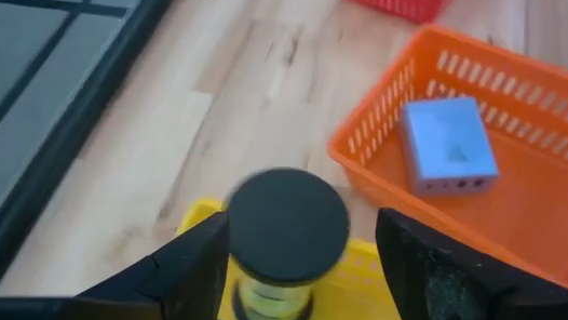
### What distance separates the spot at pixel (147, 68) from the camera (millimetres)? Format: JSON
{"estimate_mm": 323}

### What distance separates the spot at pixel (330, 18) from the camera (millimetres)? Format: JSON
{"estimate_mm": 318}

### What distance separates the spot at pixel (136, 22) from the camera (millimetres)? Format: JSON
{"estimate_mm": 335}

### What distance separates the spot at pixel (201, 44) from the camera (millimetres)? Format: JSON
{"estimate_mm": 327}

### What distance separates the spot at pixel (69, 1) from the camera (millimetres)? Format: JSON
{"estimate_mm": 1965}

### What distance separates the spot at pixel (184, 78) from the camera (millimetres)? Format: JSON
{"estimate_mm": 310}

